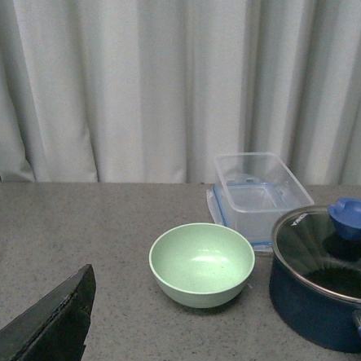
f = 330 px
**Need depth of the dark blue pot at 318,306 from the camera.
1: 13.4 in
2: 6.4 in**
1

**The green bowl at 201,264 — how wide is it in reality?
1: 8.1 in
2: 3.4 in
3: 12.6 in
4: 5.2 in**
4

**Estimate the camera's range to the pleated pale curtain at 139,81.
1: 49.2 in
2: 23.4 in
3: 103.6 in**
2

